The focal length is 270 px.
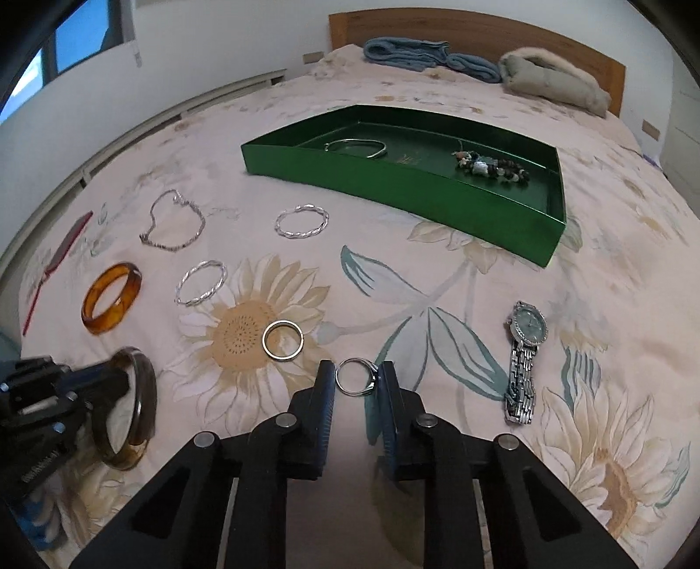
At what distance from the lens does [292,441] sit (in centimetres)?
6.9

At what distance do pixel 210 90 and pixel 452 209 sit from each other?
175.4 cm

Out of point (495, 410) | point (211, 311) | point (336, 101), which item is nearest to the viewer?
point (495, 410)

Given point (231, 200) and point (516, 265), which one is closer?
point (516, 265)

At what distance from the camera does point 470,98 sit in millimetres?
550

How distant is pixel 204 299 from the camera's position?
0.146 m

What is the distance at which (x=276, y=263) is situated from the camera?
15.9cm

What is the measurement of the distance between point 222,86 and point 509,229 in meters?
1.849

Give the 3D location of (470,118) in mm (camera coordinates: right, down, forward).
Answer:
(207, -324, 376)

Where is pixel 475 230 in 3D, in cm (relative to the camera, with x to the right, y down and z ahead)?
(7.7, -4.4, 15.9)

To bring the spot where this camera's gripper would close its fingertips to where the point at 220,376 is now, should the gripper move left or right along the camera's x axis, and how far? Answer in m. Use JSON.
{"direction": "left", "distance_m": 0.066}

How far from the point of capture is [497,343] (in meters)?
0.115

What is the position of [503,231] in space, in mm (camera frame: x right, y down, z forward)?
(91, -41, 146)

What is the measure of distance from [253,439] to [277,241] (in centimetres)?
13.5

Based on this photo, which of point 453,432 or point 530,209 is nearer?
point 453,432

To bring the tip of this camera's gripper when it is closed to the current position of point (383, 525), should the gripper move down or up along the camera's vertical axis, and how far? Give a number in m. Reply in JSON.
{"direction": "down", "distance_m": 0.046}

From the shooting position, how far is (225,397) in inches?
4.23

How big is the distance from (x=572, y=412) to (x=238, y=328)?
17.1 centimetres

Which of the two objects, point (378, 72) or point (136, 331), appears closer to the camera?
point (136, 331)

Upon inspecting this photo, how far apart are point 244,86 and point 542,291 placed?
6.581 feet

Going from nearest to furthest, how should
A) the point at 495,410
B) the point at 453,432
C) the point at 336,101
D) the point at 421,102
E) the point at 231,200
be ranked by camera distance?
the point at 453,432, the point at 495,410, the point at 231,200, the point at 421,102, the point at 336,101

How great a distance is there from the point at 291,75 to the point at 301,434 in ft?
7.627

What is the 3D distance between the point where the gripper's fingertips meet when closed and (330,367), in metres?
0.025

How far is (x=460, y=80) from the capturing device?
2.826 feet

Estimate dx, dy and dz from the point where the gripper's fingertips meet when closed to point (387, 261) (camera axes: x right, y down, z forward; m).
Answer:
(0.017, -0.058, 0.023)

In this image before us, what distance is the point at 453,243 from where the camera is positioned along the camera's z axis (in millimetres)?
158

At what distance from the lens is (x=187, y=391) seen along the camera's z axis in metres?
0.109
